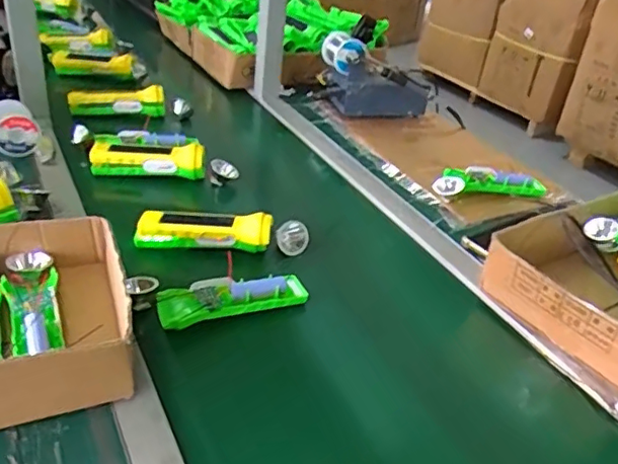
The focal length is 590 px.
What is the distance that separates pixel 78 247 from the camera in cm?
66.1

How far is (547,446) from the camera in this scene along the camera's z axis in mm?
690

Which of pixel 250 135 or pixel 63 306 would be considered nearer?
pixel 63 306

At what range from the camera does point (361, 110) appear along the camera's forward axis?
1.202 metres

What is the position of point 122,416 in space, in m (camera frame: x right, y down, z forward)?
(-0.166, 0.164, 0.528)

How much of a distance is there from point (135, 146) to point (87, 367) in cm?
51.4

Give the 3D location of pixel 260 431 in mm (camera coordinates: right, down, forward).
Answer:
(-61, 253, 755)

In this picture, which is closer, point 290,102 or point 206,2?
point 290,102

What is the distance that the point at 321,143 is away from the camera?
108.1 cm

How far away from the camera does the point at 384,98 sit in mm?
1188

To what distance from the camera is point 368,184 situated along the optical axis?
942mm

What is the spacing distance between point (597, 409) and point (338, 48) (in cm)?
79.6

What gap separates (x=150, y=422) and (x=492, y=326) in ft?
1.433

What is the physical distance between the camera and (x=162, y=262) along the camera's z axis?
0.760 meters

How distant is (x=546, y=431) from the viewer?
69.1 centimetres

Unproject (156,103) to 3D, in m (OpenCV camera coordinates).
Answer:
(-0.290, -0.244, 1.130)

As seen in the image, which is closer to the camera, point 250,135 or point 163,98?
point 163,98

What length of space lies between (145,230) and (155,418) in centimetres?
28.6

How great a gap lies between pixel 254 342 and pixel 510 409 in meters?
0.322

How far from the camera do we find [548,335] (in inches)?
26.09

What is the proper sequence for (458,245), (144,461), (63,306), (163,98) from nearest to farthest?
(144,461)
(63,306)
(458,245)
(163,98)

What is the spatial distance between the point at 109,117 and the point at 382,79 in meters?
0.525

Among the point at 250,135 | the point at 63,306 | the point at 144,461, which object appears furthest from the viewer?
the point at 250,135
